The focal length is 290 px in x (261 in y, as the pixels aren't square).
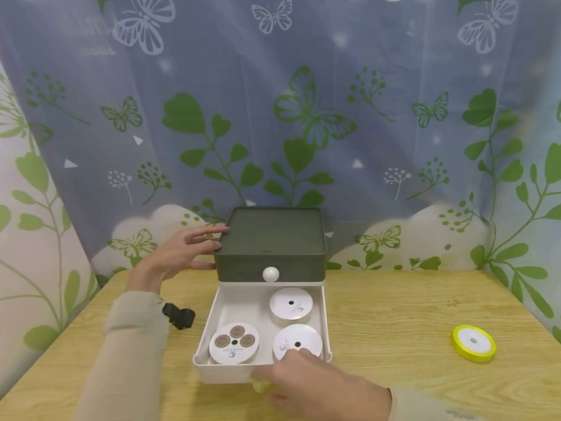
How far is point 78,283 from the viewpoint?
0.688m

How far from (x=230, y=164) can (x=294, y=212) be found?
0.597 feet

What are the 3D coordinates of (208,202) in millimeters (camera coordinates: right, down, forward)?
(-162, -19, 688)

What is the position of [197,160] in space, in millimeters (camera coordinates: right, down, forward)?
(-171, -116, 636)

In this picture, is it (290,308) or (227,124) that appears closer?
(290,308)

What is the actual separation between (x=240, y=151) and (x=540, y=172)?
587mm

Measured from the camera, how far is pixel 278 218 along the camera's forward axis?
0.653m

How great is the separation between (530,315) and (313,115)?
0.669 meters

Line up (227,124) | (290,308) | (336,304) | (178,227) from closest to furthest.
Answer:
(290,308) → (227,124) → (336,304) → (178,227)

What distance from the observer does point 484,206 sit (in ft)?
2.155

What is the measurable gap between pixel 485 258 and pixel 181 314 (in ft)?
2.408

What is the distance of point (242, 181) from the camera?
0.657 m

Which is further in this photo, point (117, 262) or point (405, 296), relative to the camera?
point (117, 262)

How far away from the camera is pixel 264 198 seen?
678 millimetres

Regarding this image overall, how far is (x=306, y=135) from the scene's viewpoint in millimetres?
582

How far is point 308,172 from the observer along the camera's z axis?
0.631 m

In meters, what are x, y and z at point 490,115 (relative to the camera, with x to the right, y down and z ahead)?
(0.440, -0.222, 0.576)

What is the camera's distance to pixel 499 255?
68.7cm

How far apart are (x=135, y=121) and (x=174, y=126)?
0.252 ft

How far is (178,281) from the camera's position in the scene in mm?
773

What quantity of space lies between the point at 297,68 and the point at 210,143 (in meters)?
0.233

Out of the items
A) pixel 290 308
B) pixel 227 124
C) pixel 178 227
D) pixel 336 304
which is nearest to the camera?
pixel 290 308

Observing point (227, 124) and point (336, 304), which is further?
point (336, 304)
